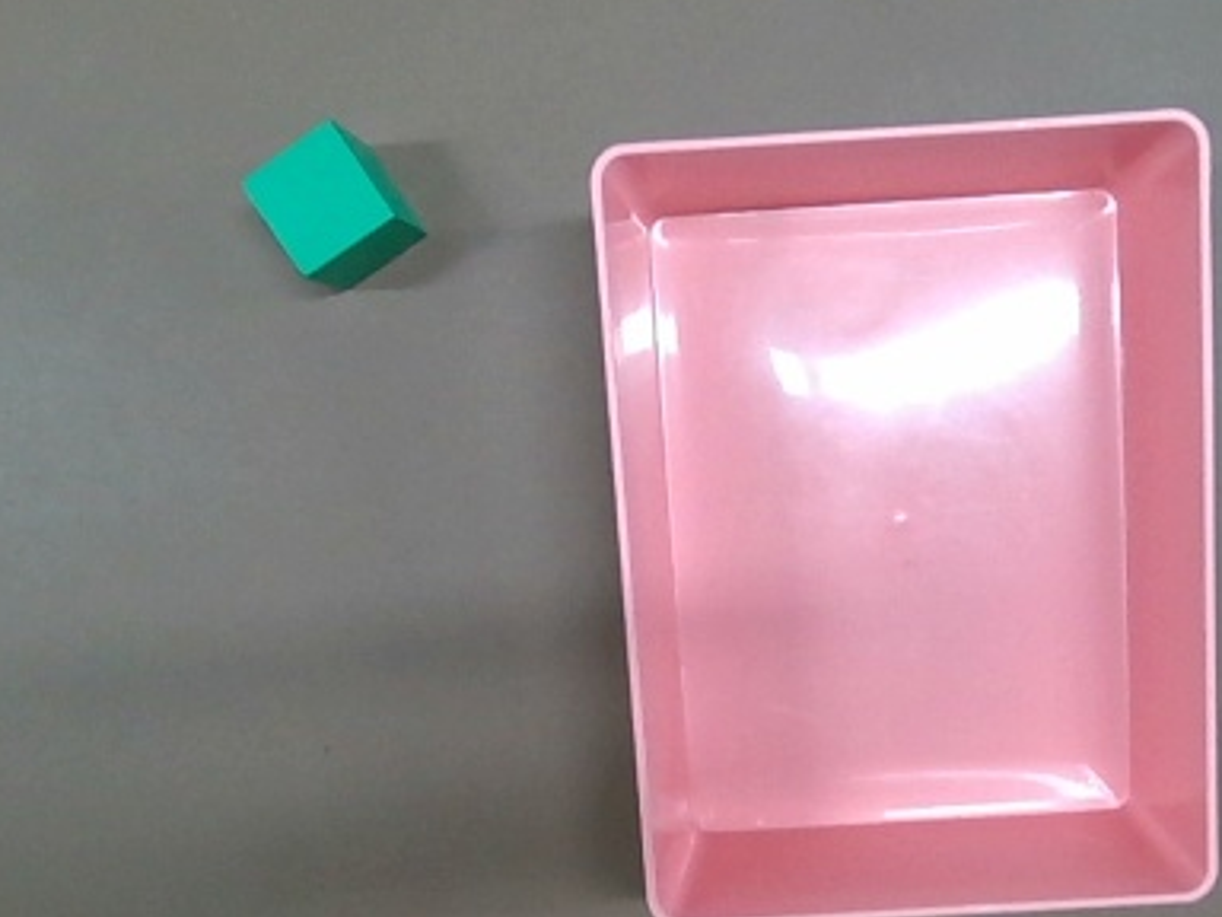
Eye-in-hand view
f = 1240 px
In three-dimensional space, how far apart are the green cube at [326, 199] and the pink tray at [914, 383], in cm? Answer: 27.2 cm
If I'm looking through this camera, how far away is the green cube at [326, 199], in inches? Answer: 20.7 in
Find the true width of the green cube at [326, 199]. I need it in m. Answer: 0.055 m
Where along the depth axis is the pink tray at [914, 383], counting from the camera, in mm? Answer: 580 mm
